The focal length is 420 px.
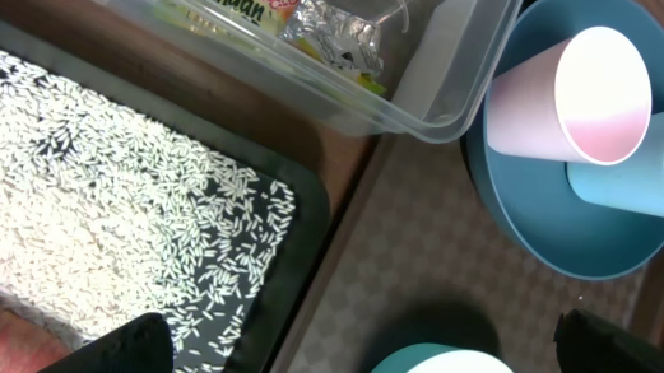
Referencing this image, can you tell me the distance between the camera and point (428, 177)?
0.28 meters

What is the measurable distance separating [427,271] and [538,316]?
109mm

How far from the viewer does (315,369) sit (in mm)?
261

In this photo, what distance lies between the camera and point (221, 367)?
0.25 m

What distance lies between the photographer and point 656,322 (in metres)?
0.35

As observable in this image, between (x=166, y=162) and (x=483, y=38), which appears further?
(x=166, y=162)

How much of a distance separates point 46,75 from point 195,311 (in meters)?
0.15

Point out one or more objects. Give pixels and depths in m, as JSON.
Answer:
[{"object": "Pandan snack wrapper", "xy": [246, 0], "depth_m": 0.237}]

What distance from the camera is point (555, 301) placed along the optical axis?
31.8 cm

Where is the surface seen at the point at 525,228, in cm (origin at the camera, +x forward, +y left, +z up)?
(29.8, -14.4, -3.1)

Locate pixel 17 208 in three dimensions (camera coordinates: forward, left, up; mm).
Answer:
(216, 156, -11)

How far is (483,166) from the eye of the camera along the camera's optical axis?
0.26 m

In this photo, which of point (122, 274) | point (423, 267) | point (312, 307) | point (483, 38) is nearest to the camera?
point (483, 38)

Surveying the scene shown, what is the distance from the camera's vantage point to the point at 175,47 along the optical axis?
241mm

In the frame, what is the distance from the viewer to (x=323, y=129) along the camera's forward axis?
0.27 m

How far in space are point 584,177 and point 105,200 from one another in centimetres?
31.9

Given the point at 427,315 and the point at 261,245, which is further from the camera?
the point at 427,315

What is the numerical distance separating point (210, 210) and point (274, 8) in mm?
123
